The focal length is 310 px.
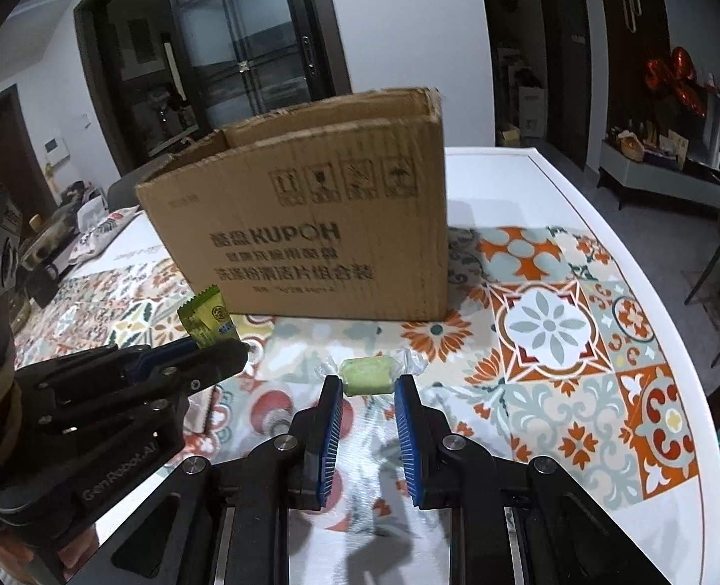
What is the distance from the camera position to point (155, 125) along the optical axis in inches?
82.65

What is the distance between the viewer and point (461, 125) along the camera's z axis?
1130 millimetres

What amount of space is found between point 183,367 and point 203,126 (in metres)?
1.74

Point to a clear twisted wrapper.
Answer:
(369,374)

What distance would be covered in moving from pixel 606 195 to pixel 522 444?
243.2 centimetres

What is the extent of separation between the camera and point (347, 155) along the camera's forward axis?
0.482 feet

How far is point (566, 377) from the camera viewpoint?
17.1cm

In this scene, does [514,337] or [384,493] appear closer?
[384,493]

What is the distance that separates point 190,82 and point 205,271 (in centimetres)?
162.0

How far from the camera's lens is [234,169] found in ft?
0.54

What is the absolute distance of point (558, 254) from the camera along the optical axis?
0.851 ft

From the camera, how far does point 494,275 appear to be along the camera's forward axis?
0.839 ft

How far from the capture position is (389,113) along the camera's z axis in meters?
0.25

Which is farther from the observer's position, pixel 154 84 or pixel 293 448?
pixel 154 84

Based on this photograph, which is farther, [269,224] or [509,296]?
[509,296]

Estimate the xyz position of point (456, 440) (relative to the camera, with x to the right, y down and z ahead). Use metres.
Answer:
(0.027, 0.041, 0.075)

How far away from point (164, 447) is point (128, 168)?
218.4 cm

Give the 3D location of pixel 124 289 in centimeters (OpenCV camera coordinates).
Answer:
(-38.0, -0.8, 39.0)
